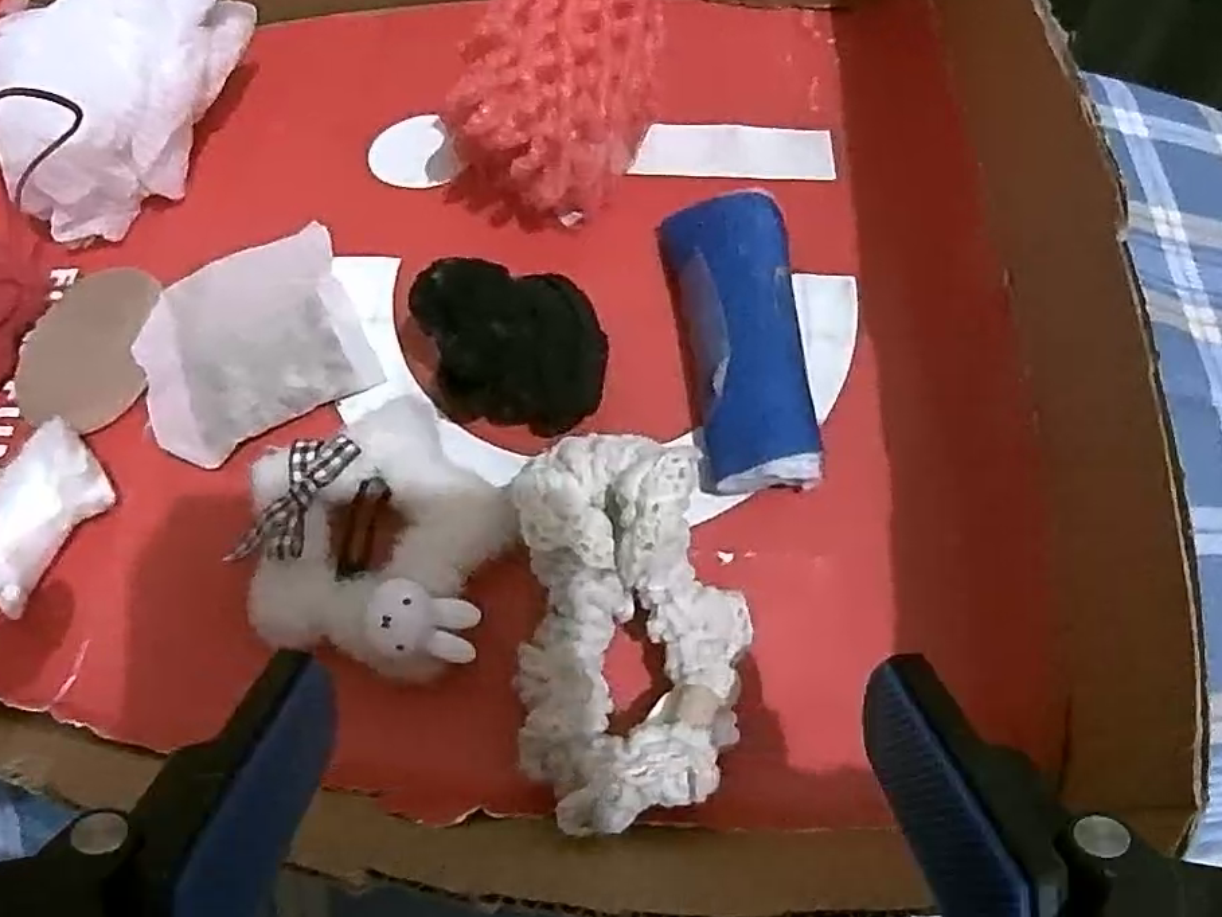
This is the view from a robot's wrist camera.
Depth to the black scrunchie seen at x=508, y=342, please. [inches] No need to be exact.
7
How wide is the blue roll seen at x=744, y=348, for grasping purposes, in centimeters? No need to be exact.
3
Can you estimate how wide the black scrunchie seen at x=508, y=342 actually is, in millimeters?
42
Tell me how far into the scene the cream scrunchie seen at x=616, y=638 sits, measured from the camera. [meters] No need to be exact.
0.17
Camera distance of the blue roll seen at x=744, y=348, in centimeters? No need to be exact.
18
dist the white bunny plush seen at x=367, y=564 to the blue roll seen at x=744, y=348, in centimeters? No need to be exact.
9
